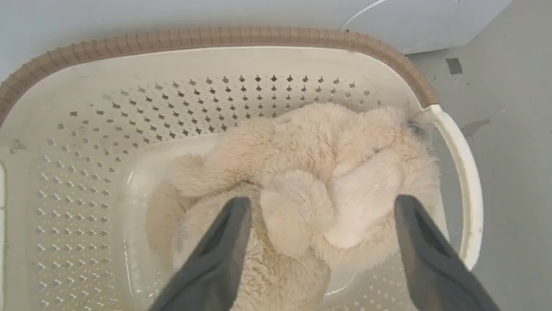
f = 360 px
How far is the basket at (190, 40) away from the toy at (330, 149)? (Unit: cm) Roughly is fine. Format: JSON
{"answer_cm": 12}
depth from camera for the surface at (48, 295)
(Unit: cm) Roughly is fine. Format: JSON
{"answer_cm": 26}
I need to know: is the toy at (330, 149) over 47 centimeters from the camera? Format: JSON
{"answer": false}
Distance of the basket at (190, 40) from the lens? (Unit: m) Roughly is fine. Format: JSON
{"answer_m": 0.26}
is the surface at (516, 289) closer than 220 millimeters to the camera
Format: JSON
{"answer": false}
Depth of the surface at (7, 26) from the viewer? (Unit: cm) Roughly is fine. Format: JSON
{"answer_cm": 24}
